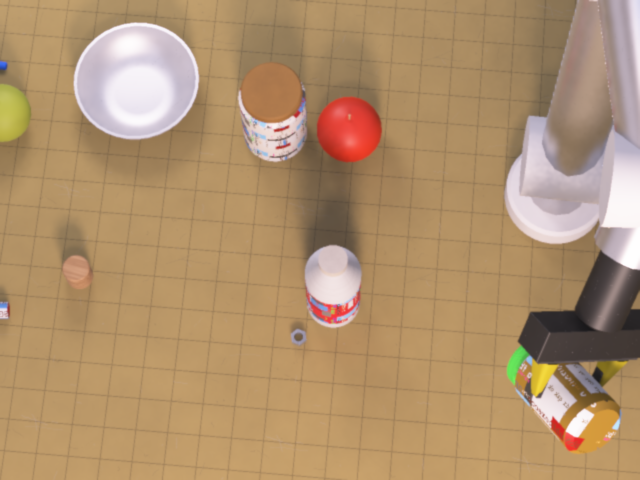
Input: Find the depth of the jar near (x=273, y=111). In meters, please.
Output: About 1.83 metres from the camera.
Input: Tell me the distance from the viewpoint to the cylinder near (x=77, y=272). In meters, please.
Output: I'd say 1.88 metres.
Input: depth from camera for the bottle near (x=333, y=286)
In meters, please.
Output: Close to 1.77 metres.
Input: Find the depth of point (x=162, y=127). In meters, please.
Output: Its depth is about 1.94 metres.
Input: Estimate depth: point (x=1, y=313). In meters, please.
Output: 1.88 metres or so.
Input: Point (x=354, y=159) — depth? In meters, please.
Output: Depth: 1.91 metres.
Input: I want the one farther from the camera, point (x=623, y=131) or point (x=588, y=242).
Output: Probably point (x=588, y=242).
Input: Estimate the camera's range to point (x=343, y=129). In meters, please.
Output: Estimated at 1.89 metres.
